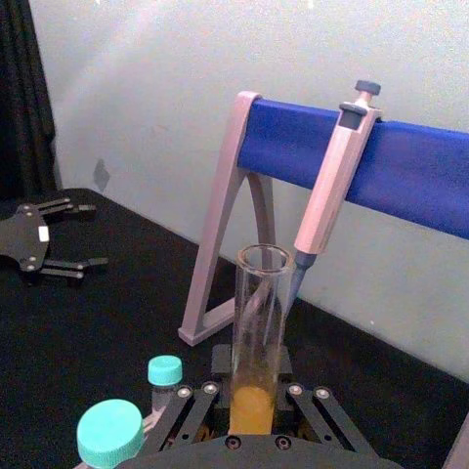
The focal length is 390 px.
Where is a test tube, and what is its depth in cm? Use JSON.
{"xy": [270, 300], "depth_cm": 11.4}
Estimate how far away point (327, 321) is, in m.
0.490
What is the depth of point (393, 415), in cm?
36.6
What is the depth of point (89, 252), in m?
0.612
